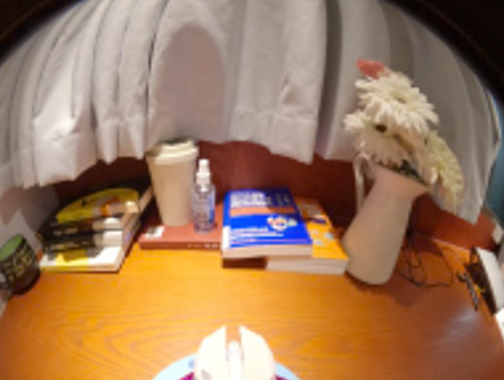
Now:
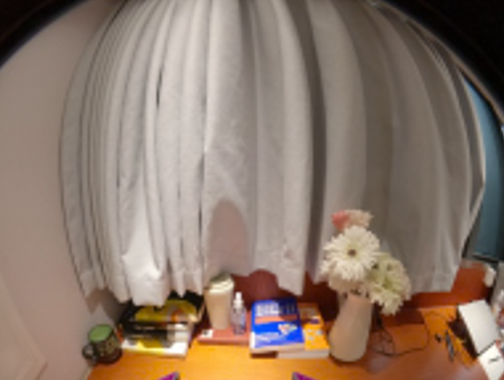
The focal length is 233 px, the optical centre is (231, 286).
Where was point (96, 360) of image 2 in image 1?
[9, 289]
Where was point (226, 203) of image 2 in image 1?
[196, 29]
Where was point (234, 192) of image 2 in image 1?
[210, 21]
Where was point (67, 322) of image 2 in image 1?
out of view
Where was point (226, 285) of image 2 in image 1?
[185, 149]
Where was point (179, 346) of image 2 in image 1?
[109, 253]
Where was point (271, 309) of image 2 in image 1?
[255, 200]
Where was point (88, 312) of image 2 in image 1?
[2, 223]
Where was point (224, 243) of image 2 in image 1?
[185, 84]
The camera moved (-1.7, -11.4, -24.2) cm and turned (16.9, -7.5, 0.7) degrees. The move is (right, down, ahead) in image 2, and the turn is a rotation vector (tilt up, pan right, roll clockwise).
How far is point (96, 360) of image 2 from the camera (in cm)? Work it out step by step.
In image 1: (9, 289)
Lens distortion: too large to triangulate
Depth ≈ 60.3 cm
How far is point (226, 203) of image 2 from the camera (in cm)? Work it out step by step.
In image 1: (196, 29)
Lens distortion: too large to triangulate
Depth ≈ 49.4 cm
